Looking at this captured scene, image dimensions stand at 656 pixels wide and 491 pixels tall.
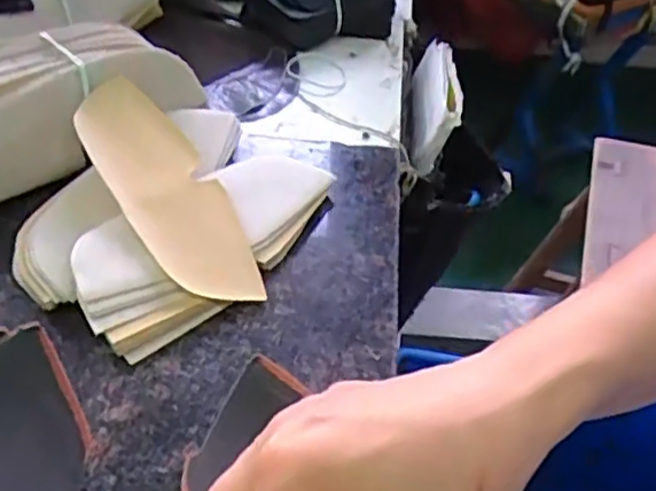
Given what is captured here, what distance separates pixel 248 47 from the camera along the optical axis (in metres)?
0.60

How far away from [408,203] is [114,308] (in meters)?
0.27

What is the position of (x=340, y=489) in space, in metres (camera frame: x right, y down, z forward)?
(0.004, 0.078, 0.222)

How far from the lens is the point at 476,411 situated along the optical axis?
227mm

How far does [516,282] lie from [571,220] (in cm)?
17.1

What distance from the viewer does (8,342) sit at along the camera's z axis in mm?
267

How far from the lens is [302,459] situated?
8.93 inches

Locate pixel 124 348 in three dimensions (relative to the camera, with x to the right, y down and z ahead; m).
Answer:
(-0.100, 0.050, 0.342)

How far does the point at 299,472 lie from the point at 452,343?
0.93 m

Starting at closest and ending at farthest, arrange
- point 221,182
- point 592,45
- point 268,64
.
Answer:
point 221,182
point 268,64
point 592,45

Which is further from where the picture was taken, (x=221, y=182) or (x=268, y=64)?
(x=268, y=64)

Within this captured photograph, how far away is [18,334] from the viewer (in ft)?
0.88

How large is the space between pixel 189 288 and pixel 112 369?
5.5cm

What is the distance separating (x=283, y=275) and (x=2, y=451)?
174 mm

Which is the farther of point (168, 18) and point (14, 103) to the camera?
point (168, 18)

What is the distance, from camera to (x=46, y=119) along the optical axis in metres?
0.40

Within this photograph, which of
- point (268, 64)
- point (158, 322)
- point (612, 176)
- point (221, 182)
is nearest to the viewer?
point (158, 322)

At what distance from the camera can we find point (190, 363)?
1.136 ft

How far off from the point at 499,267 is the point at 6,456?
1.64 meters

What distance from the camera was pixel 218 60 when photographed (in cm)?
59.2

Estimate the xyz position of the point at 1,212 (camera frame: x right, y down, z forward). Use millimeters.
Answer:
(-196, -20, 421)

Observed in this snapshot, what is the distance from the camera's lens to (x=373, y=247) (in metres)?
0.41

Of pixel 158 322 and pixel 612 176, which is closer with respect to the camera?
pixel 158 322
